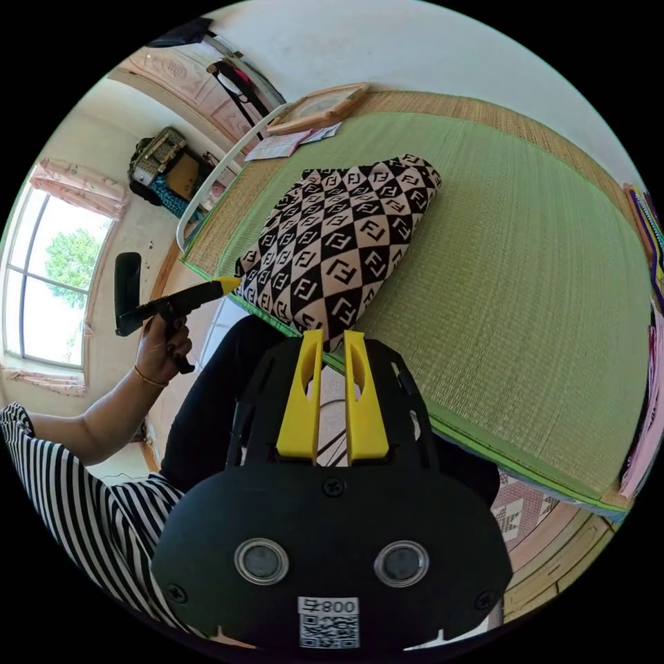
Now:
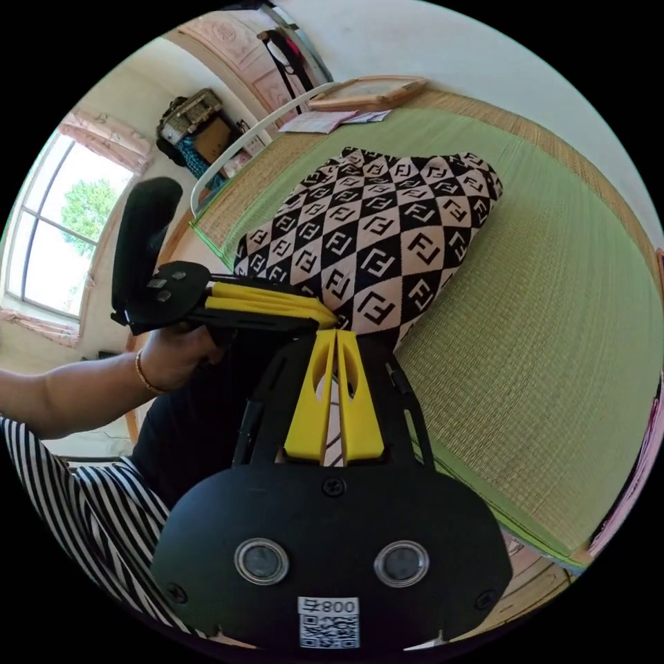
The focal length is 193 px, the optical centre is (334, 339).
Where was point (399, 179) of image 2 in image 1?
[351, 187]
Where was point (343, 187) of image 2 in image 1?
[308, 203]
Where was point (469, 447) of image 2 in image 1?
[451, 396]
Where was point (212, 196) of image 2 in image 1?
[196, 230]
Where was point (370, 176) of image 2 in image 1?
[328, 188]
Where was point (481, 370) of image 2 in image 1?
[446, 329]
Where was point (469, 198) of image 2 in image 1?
[406, 193]
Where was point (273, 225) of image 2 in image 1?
[259, 244]
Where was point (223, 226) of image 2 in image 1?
[211, 256]
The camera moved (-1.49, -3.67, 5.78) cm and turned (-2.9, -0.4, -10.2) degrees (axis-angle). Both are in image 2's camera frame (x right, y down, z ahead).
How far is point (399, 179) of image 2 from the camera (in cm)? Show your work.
Same point in image 1: (351, 187)
Lens distortion: too large to triangulate
Estimated depth ~ 22.9 cm
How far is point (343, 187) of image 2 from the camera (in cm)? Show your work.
Same point in image 1: (308, 203)
Lens distortion: too large to triangulate
Estimated depth ~ 24.4 cm
